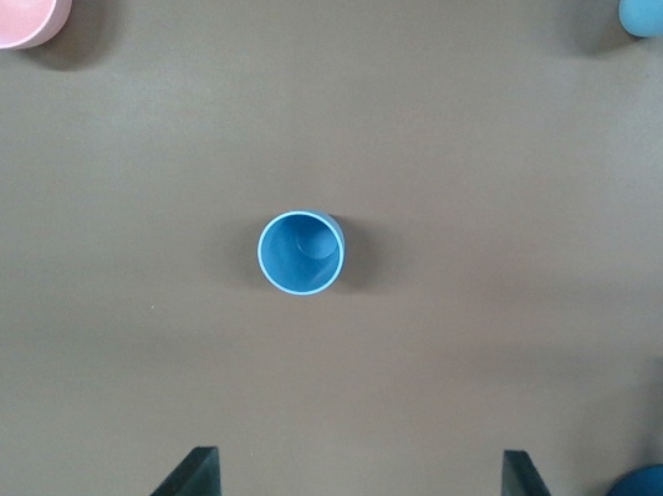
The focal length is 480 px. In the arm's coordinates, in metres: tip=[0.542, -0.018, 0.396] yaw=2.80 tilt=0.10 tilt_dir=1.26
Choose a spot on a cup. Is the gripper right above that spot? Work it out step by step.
Cup: at (301, 244)
Spot straight below the gripper: (383, 265)
Offset right in the image: about -0.092 m
Offset up in the image: about 0.026 m
Image right, in the arm's axes = (cos(yaw), sin(yaw)) = (cos(2.80), sin(2.80)) = (-0.942, 0.335)
Image up, in the arm's axes = (-sin(yaw), cos(yaw)) = (-0.335, -0.942)
Move = offset right * image right + offset up * image up = -0.092 * (-0.942, 0.335) + 0.026 * (-0.335, -0.942) = (0.078, -0.055) m
Goal = tip + move = (0.542, -0.018) + (0.078, -0.055) = (0.620, -0.073) m
Distance to move = sqrt(0.078^2 + (-0.055)^2) = 0.095 m
Lined up (within 0.02 m)? 0.095 >= 0.02, so no
